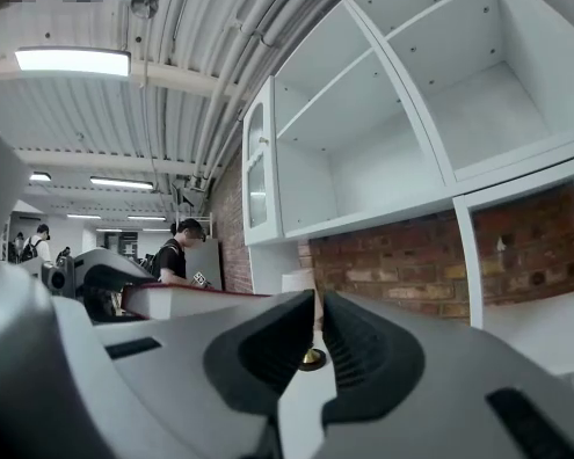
**How distant is the point at (x=467, y=298) from the point at (x=423, y=230)? Answer in cm.**
approx. 23.9 centimetres

**Is the point at (x=338, y=122) set back farther from the camera than the point at (x=419, y=100)?**
yep

**Going by depth from the camera, is the point at (x=423, y=230) the nearer one relative to the point at (x=225, y=219)?**
yep

**What's the depth of the point at (x=271, y=172) in this frame? Answer in cm.**
approx. 51.5 centimetres

